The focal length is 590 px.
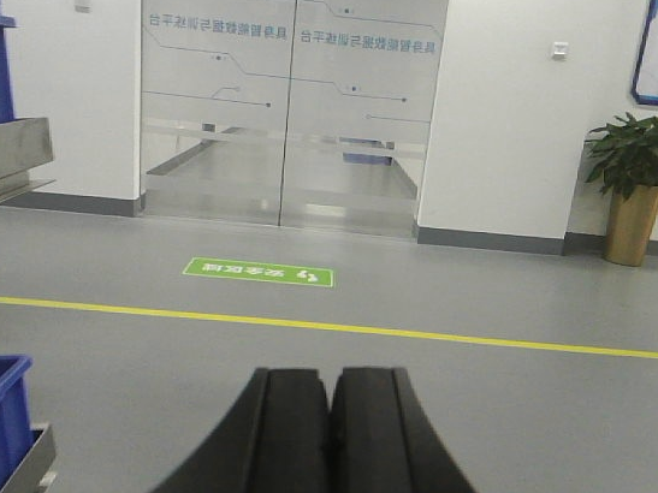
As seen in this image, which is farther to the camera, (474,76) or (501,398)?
(474,76)

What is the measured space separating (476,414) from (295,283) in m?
1.29

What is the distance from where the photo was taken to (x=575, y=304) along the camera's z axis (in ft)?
10.09

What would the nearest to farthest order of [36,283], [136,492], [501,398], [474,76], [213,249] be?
[136,492], [501,398], [36,283], [213,249], [474,76]

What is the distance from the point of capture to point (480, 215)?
13.150 feet

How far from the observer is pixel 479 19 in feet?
12.11

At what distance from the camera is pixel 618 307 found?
121.99 inches

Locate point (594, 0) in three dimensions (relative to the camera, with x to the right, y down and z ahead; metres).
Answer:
(1.645, -1.525, 3.670)

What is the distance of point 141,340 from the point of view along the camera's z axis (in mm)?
2241

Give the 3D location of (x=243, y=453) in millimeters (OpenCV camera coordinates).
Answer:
(-13, 33, 94)

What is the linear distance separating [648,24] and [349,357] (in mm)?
3160

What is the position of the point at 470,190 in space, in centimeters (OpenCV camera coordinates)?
(95.4, -37.6, 396.6)

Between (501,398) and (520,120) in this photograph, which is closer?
(501,398)

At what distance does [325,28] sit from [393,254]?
4.920ft

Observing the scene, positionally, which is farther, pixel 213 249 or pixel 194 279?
pixel 213 249

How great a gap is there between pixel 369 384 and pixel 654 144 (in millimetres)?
4095

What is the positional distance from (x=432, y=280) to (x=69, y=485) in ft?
7.16

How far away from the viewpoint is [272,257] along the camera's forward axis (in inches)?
133.28

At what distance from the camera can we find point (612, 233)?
13.019ft

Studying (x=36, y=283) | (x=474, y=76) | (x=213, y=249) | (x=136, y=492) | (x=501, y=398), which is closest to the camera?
(x=136, y=492)

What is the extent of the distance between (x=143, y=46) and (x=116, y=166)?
805 mm

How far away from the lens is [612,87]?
13.016 feet

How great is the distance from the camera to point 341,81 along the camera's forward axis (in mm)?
3810
